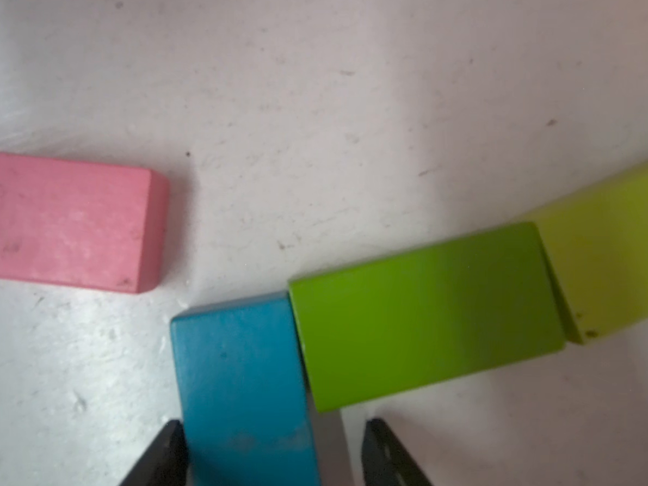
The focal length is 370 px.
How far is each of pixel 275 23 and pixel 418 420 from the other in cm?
10.9

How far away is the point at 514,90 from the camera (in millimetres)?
108

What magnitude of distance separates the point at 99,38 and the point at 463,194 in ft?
0.358

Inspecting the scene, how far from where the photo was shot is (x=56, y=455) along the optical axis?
91 mm

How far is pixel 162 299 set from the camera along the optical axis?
96mm

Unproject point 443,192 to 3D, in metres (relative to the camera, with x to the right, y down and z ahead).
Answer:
(0.032, -0.013, 0.105)

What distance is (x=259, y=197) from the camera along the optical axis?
9.8 centimetres

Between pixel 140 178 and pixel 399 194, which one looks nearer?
pixel 140 178

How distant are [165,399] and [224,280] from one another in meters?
0.034

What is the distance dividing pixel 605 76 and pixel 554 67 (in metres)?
0.014

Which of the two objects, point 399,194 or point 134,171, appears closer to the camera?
point 134,171

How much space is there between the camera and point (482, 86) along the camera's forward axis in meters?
0.107

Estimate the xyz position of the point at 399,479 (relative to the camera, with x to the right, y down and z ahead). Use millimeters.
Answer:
(14, 43, 75)

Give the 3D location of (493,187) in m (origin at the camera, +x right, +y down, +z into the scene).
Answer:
(0.045, -0.014, 0.106)

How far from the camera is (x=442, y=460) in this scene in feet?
0.342

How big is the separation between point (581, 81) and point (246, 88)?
93 millimetres

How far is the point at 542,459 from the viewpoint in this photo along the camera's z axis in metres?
0.108

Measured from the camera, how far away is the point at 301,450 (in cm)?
8.4

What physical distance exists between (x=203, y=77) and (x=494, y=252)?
0.282 ft

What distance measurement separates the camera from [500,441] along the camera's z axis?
10.6 cm

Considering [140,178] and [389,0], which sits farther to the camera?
[389,0]
